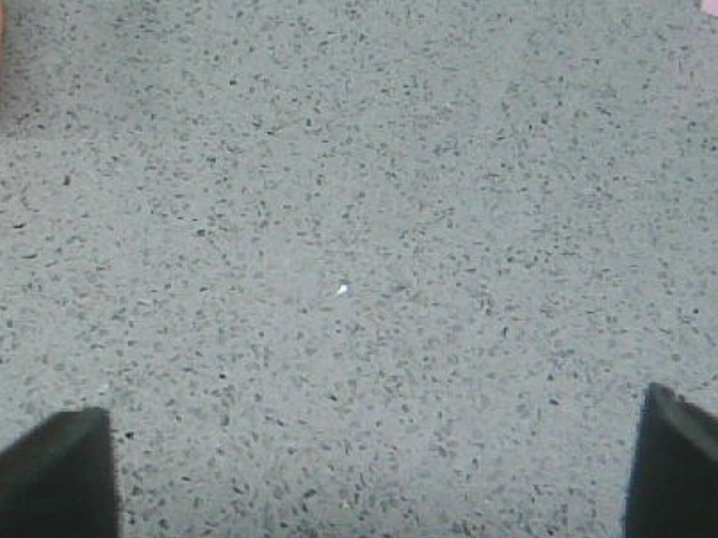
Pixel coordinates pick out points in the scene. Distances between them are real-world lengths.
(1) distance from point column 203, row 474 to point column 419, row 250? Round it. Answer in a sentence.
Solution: The distance is about 4 in.
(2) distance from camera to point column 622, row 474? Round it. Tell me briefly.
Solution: 10 in from the camera.
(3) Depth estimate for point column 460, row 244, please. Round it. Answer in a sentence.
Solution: The depth is 11 in.
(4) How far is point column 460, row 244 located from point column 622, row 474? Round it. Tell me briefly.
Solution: Roughly 3 in.
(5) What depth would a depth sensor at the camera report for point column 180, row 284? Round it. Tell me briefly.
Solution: 11 in or so.
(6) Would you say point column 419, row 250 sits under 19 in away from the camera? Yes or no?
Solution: Yes.
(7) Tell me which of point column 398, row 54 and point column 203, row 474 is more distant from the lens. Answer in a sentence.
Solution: Point column 398, row 54 is deeper.
